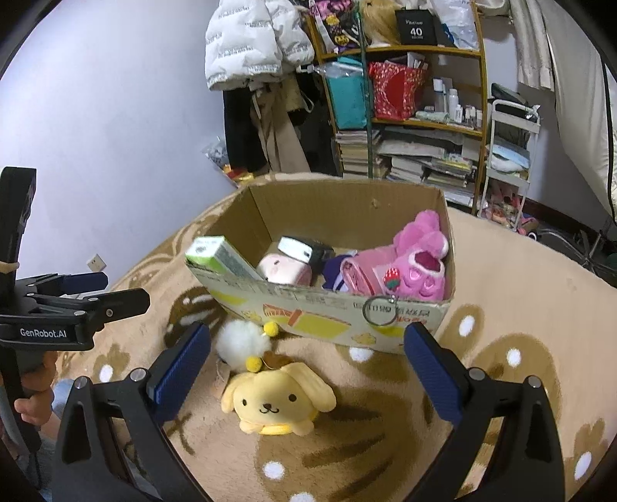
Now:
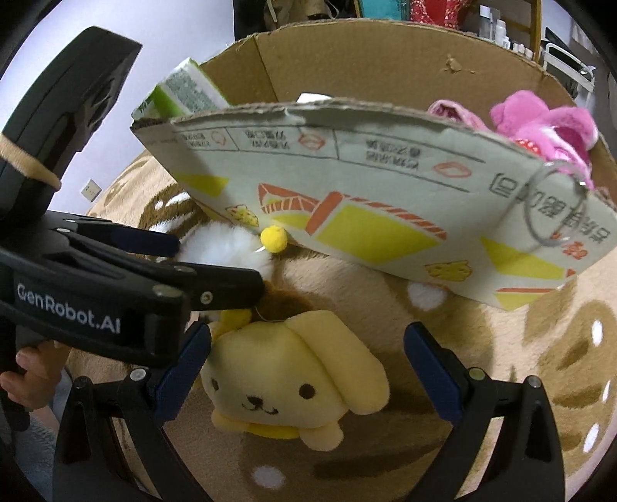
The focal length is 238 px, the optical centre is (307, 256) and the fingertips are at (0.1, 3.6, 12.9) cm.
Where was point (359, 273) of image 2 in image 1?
[320, 344]
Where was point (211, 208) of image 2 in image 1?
[231, 310]
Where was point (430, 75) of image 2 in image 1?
[362, 210]
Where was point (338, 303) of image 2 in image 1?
[309, 361]
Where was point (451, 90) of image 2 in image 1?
[376, 218]
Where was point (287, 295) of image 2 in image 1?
[280, 357]
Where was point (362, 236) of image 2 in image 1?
[317, 326]
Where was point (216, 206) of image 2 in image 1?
[236, 310]
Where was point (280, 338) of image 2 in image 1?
[277, 375]
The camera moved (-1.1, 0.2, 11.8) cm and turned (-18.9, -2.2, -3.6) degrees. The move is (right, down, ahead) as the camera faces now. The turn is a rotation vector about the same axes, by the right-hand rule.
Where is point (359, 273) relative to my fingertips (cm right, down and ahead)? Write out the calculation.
Same point in image 1: (320, 344)
Lens distortion: small
Without the rotation = (320, 344) rotated by (18.9, 2.2, 3.6) degrees = (325, 263)
Shift in x = 325 - 359 = -34 px
Pixels from centre = 325 - 307 = 18 px
Depth = (focal length * move right - pixels from centre * move ahead) / shift = (238 * (-1.1) - 18 * 11.8) / (-34) = (-261.8 - 212.4) / (-34) = -474.2 / (-34) = 13.9 cm
Right of the camera = (x - centre x) * depth / focal length = (359 - 307) * 13.9 / 238 = 3.0 cm
Down from the camera = (y - centre y) * depth / focal length = (273 - 256) * 13.9 / 238 = 1.0 cm
Offset = (right, down, depth) - fingertips = (3.0, 1.0, 13.9) - (0.1, 3.6, 12.9) = (2.9, -2.6, 1.0) cm
If I closed now, would that point be between the fingertips? no
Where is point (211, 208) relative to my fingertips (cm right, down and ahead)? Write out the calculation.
Same point in image 1: (231, 310)
Lens distortion: too large to triangulate
Estimated depth ~ 15.9 cm
Right of the camera ~ -7.0 cm
Down from the camera ~ -3.4 cm
Offset = (right, down, depth) - fingertips = (-7.0, -3.4, 15.9) - (0.1, 3.6, 12.9) = (-7.1, -7.0, 3.0) cm
If I closed now, would that point be between the fingertips? no
